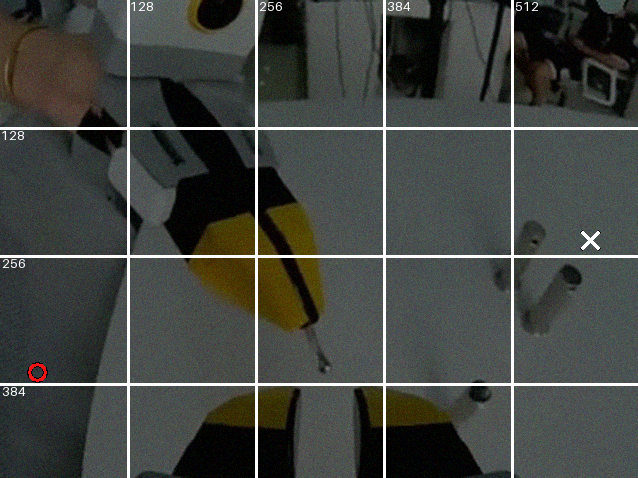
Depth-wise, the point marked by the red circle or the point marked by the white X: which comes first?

the point marked by the red circle

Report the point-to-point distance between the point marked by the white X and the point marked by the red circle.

roughly 21.5 in

